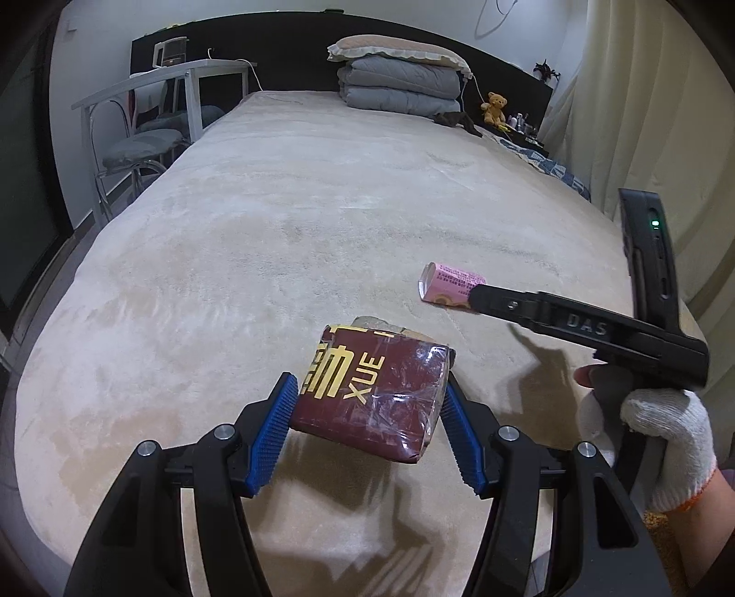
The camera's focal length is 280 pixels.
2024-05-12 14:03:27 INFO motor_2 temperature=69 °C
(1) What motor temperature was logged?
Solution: 69 °C
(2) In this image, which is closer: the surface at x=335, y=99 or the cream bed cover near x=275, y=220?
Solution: cream bed cover near x=275, y=220
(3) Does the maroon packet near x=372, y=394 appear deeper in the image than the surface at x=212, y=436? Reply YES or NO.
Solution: YES.
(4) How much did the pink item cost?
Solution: The photo can't tell us what the pink item cost.
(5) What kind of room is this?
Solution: It looks like a bedroom with a large bed.
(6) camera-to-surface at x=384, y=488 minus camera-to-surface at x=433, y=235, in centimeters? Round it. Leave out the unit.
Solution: -18
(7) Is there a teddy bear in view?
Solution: Yes, a teddy bear sits near the far right end of the bed.
